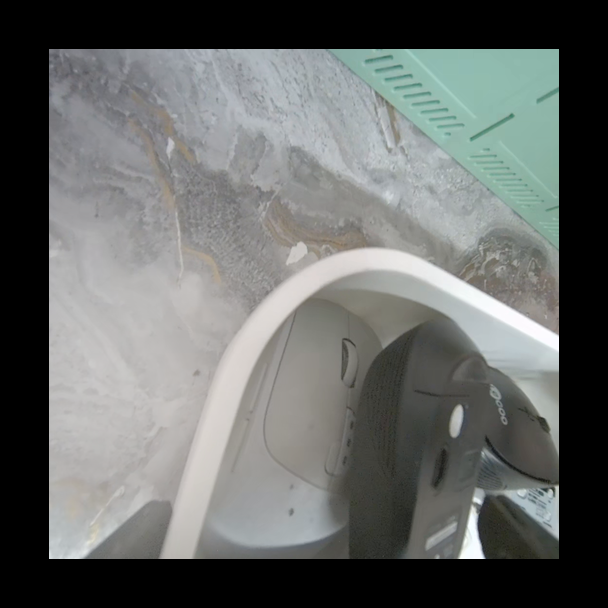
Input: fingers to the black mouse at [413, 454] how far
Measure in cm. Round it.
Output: Approx. 3 cm
